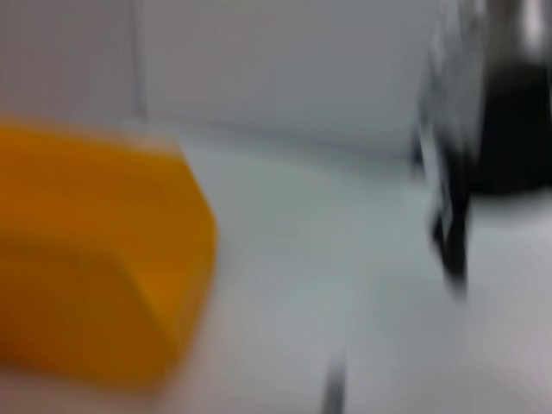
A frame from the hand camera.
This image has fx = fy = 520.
how far away is point column 40, row 387 from the camera in this shot
[cm] Just the number.
38.2
Along the camera's optical axis, how much farther is point column 363, row 176 than point column 165, row 385 (cm)? Just the number.
38.8
Is point column 296, row 98 out past 100 cm from the camera? Yes or no?
no
Depth reading at point column 180, row 231 (cm)? Just the number.
45.0
